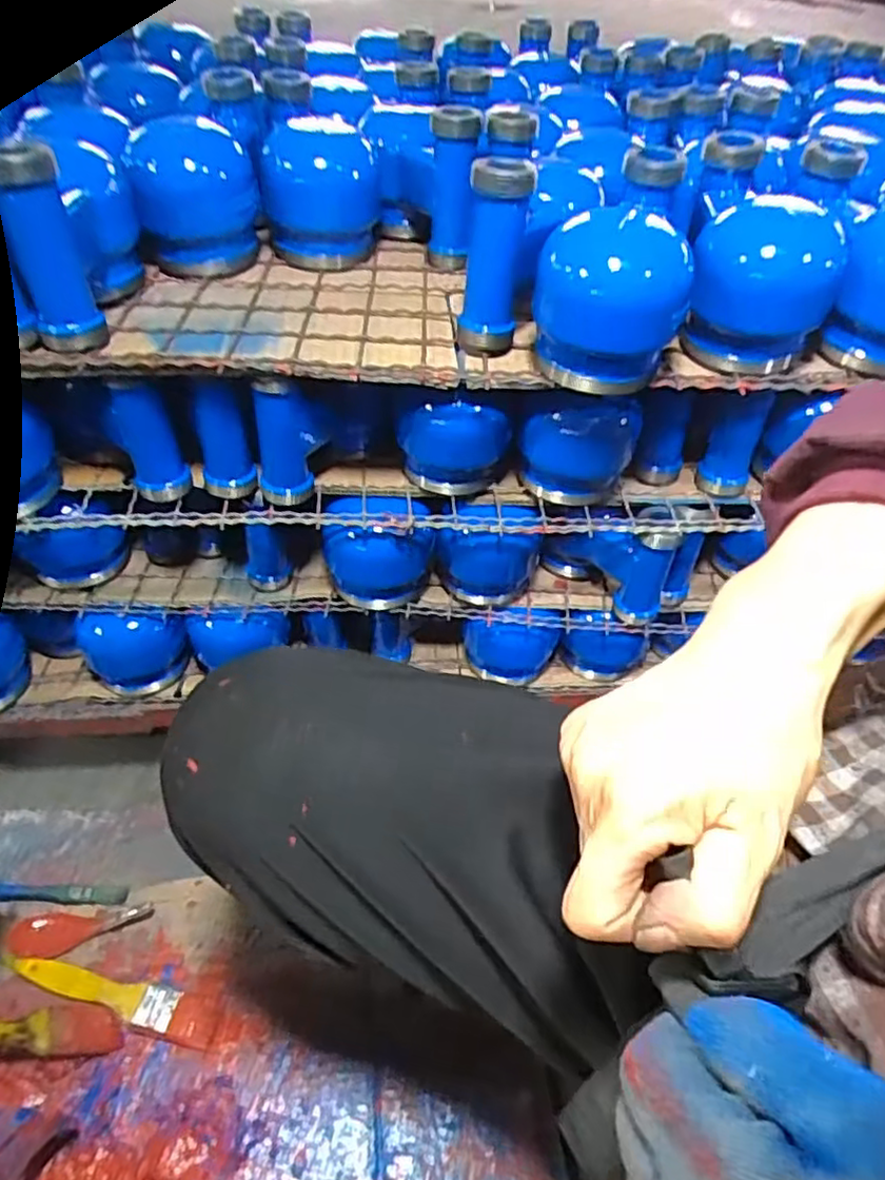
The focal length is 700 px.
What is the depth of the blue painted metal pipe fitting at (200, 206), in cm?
55.1
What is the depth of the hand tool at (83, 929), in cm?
61.9
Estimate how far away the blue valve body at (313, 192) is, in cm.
58.0
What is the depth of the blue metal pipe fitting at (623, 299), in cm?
44.7
